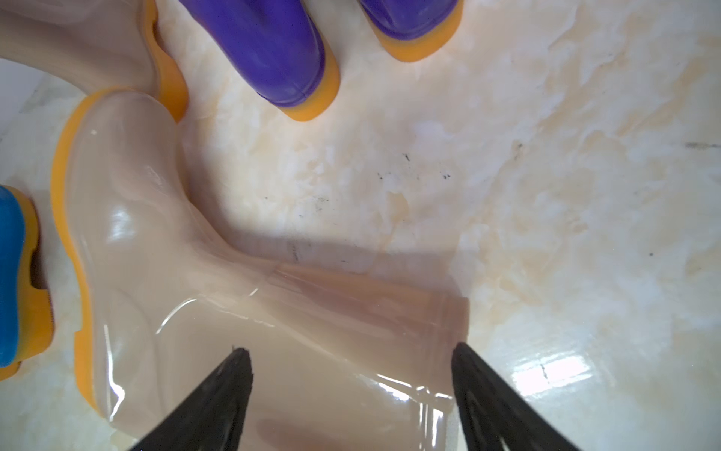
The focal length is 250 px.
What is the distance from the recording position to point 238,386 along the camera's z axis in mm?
86

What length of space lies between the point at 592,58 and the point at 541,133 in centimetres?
4.7

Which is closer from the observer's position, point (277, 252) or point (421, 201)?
point (421, 201)

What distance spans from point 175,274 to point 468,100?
0.783ft

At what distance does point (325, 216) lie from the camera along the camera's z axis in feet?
0.652

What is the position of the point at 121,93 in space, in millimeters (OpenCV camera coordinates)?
(-170, -85, 187)

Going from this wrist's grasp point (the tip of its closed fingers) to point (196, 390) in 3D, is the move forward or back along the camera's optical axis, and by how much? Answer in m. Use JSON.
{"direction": "back", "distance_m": 0.022}

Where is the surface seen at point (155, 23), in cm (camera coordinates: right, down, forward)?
(-22.2, -20.3, 28.5)

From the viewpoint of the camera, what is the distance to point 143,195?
0.610ft

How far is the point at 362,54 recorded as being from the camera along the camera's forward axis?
199 millimetres

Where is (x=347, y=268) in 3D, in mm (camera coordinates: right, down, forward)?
(-3, 36, 188)

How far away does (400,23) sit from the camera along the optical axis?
14.6cm

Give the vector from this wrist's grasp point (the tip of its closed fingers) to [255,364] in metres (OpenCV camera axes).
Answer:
(-0.065, 0.042, 0.075)

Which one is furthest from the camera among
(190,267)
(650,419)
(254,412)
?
(190,267)

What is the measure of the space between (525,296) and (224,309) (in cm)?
19.5

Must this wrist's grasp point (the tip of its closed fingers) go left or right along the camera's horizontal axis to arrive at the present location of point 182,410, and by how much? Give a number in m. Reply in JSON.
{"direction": "left", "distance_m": 0.045}

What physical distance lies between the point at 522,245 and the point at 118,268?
10.84 inches

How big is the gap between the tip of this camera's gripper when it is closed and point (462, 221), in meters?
0.110

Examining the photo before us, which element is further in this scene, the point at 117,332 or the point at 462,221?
the point at 117,332

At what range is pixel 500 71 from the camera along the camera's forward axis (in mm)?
163

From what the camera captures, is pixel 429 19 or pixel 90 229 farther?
pixel 90 229

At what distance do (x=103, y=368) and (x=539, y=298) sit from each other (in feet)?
0.984

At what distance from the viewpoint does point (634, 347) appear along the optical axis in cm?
12.9

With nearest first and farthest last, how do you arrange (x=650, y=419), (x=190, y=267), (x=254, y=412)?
(x=650, y=419) < (x=254, y=412) < (x=190, y=267)

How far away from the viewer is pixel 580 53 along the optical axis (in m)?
0.149

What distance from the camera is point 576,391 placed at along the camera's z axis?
13.5 cm

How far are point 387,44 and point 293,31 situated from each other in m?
0.070
